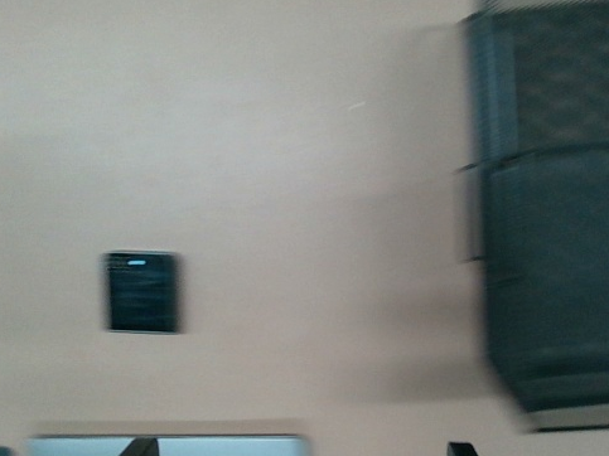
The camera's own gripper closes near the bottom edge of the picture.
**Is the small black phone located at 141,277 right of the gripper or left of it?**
left

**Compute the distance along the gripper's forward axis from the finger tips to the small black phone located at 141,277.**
roughly 34.2 cm

